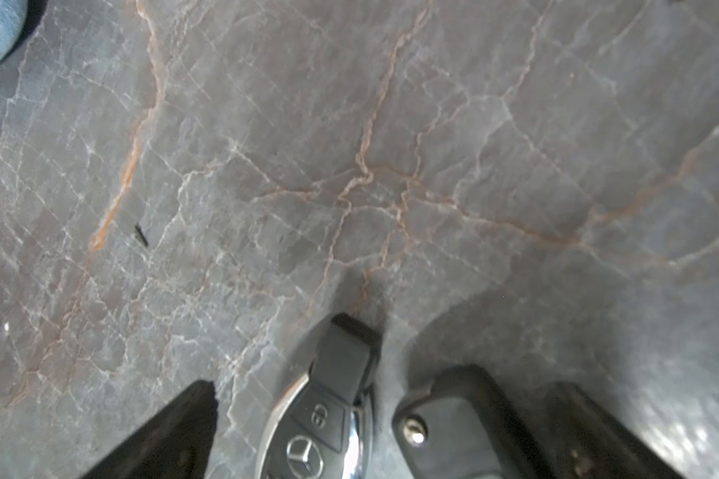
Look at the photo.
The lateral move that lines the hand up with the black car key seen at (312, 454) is 0.023 m left.
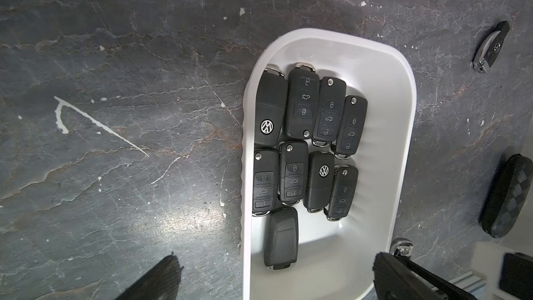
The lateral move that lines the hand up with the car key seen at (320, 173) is 0.048 m right.
